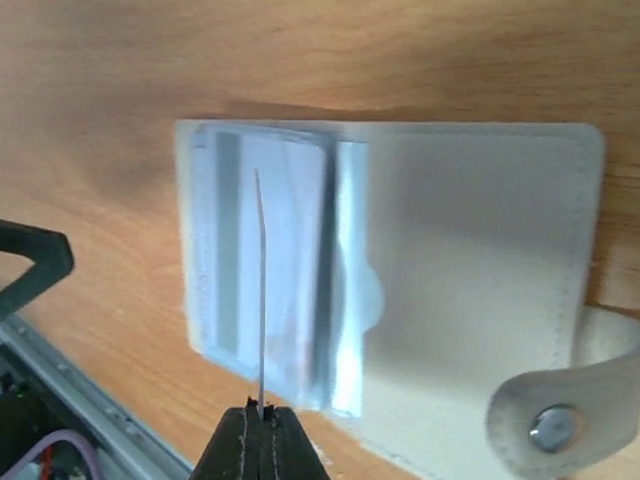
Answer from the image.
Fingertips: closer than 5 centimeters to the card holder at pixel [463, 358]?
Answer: No.
